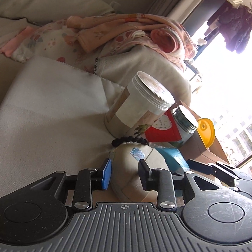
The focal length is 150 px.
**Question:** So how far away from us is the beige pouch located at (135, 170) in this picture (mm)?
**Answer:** about 143 millimeters

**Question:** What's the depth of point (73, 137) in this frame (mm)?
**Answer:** about 187 millimeters

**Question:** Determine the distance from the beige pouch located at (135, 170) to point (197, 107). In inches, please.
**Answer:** about 99.3 inches

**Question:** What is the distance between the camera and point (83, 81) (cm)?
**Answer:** about 29.1 centimeters

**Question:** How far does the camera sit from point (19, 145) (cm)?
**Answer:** about 12.9 centimeters

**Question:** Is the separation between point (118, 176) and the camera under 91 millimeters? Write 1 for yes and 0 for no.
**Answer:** 0

